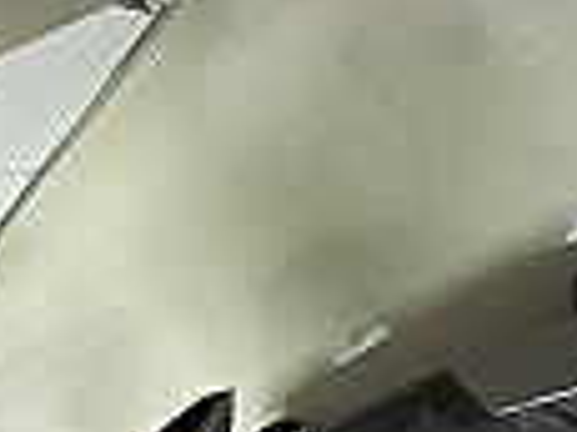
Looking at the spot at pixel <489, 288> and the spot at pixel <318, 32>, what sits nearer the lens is the spot at pixel <489, 288>.
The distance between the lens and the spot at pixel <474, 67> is 60.9 centimetres.
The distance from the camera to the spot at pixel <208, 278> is 90.9 centimetres.
